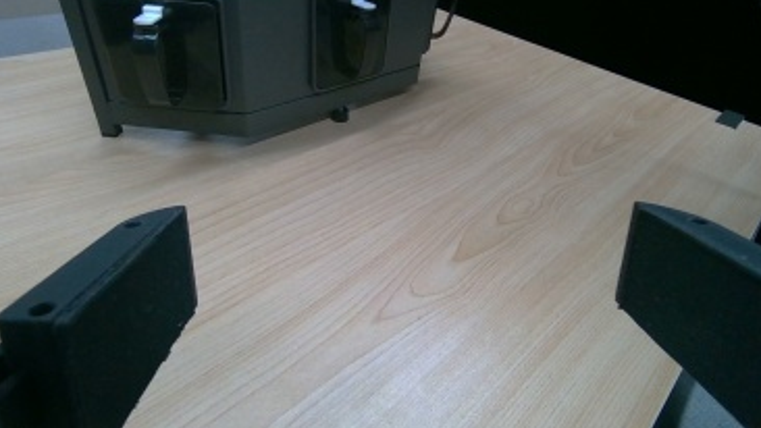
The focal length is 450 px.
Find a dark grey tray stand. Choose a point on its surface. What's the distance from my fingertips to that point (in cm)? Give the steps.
Where the fingertips would meet: pixel (396, 223), depth ~ 11.4 cm
Dark grey tray stand: pixel (260, 38), depth ~ 31.2 cm
Forward = object depth - fingertip depth = 31.2 - 11.4 = 19.8 cm
Right of the fingertips ~ -7.7 cm
Down from the fingertips ~ -11.5 cm
Straight-line distance = sqrt(forward**2 + right**2 + down**2) = sqrt(19.8**2 + (-7.7)**2 + (-11.5)**2) = 24.2 cm
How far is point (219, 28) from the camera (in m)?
0.295
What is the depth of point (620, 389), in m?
0.220
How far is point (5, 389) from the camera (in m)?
0.054
